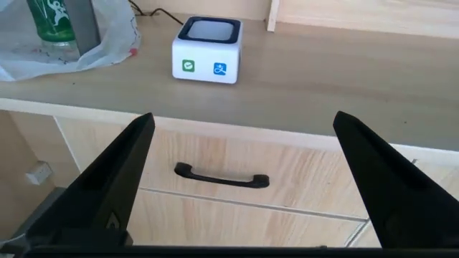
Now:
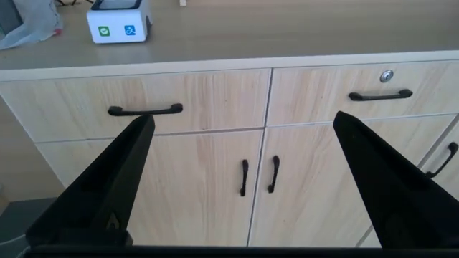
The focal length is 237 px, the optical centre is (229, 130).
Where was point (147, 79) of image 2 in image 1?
[234, 142]
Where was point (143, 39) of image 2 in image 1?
[233, 82]
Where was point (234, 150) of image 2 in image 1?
[315, 235]
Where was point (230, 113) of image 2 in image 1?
[328, 197]
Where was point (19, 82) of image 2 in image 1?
[80, 120]
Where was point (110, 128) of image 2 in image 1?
[171, 187]
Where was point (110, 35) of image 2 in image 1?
[195, 71]
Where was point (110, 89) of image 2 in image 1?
[184, 145]
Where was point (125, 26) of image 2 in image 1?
[215, 64]
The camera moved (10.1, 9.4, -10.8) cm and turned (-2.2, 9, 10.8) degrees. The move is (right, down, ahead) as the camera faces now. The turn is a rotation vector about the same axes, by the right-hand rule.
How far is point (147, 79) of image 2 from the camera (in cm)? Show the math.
In image 1: (234, 142)
Lens distortion: small
Without the rotation = (234, 142) rotated by (2.2, -9, -10.8) degrees = (198, 135)
Disparity in y = 135 - 79 = 56 px
Pixels from centre = 135 - 130 = 5 px
Depth = (focal length × move down - pixels from centre × move ahead) / disparity = (237 × 9.4 - 5 × (-10.8)) / 56 = (2227.8 - (-54)) / 56 = 2281.8 / 56 = 40.7 cm
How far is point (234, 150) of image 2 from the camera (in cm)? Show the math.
In image 1: (315, 235)
Lens distortion: small
Without the rotation = (315, 235) rotated by (2.2, -9, -10.8) degrees = (290, 206)
Disparity in x = 290 - 234 = 56 px
Pixels from centre = 290 - 229 = 61 px
Depth = (focal length × move right - pixels from centre × move ahead) / disparity = (237 × 10.1 - 61 × (-10.8)) / 56 = (2393.7 - (-658.8)) / 56 = 3052.5 / 56 = 54.5 cm
